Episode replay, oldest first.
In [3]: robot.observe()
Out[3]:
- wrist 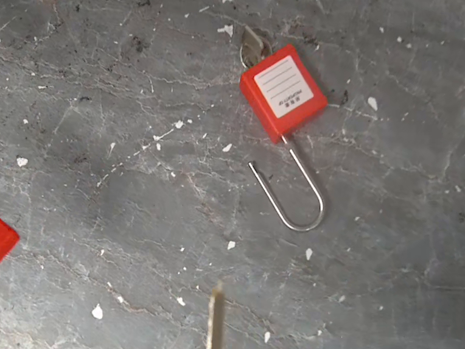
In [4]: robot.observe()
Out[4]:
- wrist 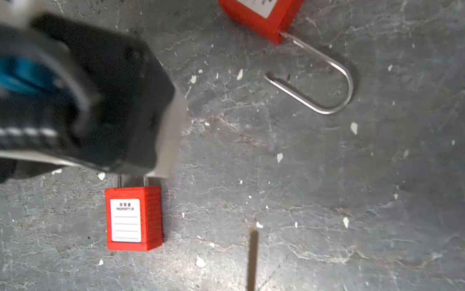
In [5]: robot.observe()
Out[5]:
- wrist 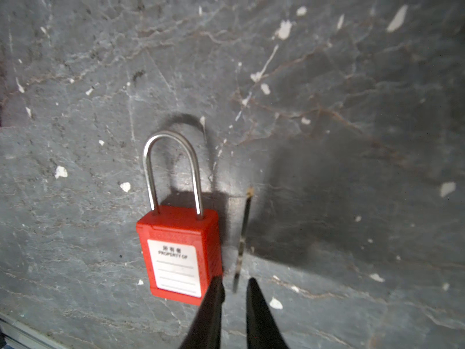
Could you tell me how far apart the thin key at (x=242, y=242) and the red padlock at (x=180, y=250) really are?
~34 mm

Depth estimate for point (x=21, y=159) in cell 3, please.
~280 mm

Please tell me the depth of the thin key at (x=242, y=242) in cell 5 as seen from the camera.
~109 mm

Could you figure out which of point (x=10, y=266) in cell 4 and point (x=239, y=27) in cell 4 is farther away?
Point (x=10, y=266) in cell 4

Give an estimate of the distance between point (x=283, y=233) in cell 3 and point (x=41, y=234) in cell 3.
~163 mm

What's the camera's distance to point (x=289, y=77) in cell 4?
~195 mm

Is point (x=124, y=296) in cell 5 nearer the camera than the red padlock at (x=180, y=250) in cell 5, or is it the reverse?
The red padlock at (x=180, y=250) in cell 5

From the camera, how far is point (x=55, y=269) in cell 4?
~259 mm

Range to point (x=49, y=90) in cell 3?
~292 mm

